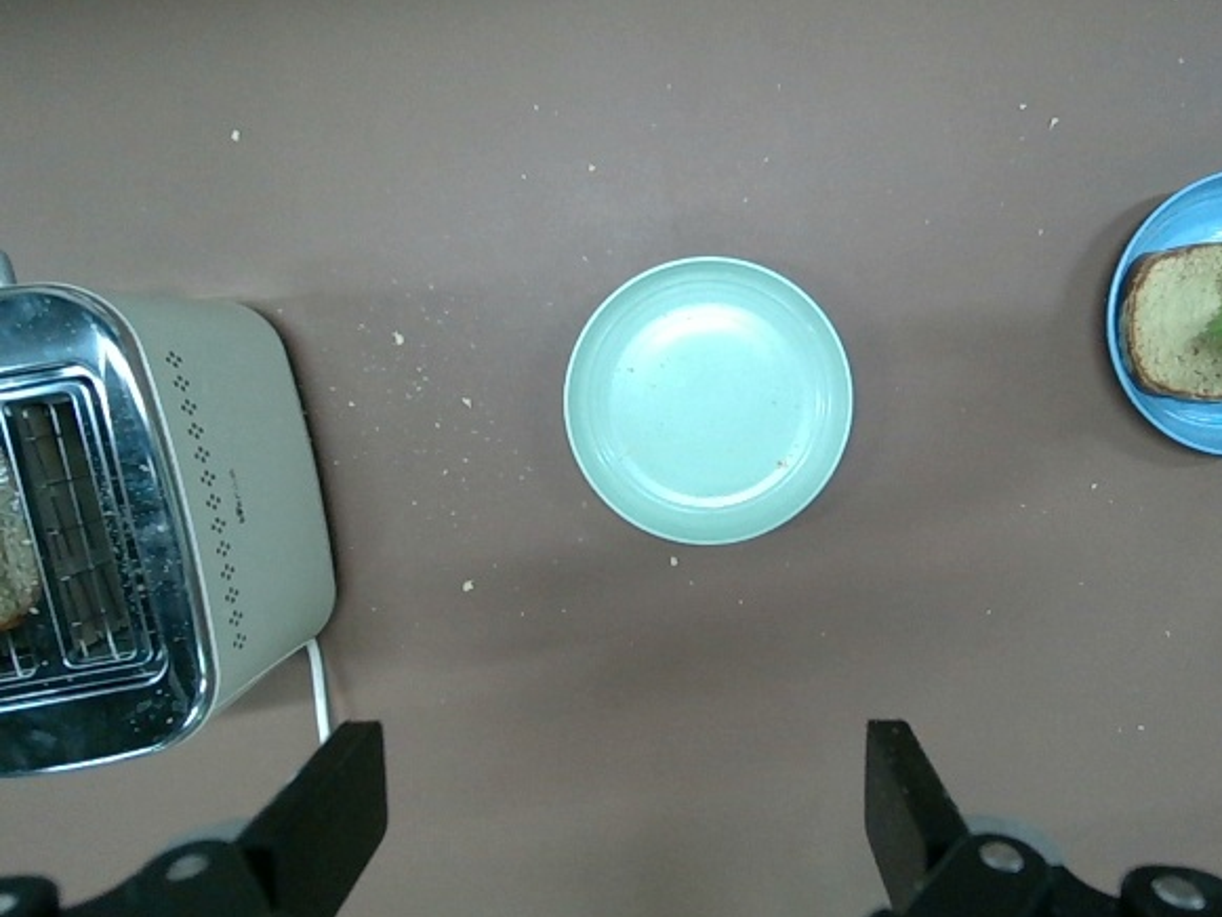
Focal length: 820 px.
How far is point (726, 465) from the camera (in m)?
0.58
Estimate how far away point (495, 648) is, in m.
0.60
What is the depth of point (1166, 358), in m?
0.56
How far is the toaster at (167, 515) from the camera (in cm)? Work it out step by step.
Actual size ≈ 24.2 cm
Opposite edges: (167, 299), (167, 745)
Apparent size = 745 − 299 = 446 px
Distance from the camera = focal length × actual size / apparent size = 820 × 24.2 / 446 = 44.5 cm
